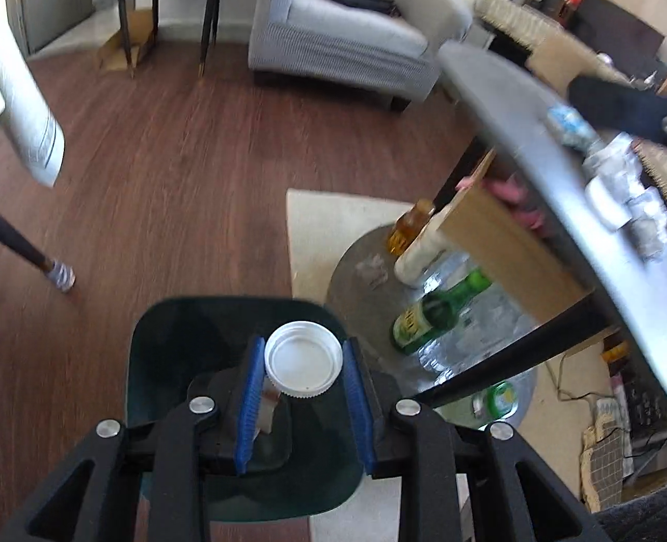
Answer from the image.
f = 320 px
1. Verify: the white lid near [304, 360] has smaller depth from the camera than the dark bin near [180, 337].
Yes
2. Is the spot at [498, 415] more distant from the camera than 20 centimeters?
Yes
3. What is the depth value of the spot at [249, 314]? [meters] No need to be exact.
0.35
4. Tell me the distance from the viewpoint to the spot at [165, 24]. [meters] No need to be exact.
1.05
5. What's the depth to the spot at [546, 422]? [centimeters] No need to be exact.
65
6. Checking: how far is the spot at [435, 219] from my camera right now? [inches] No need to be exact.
18
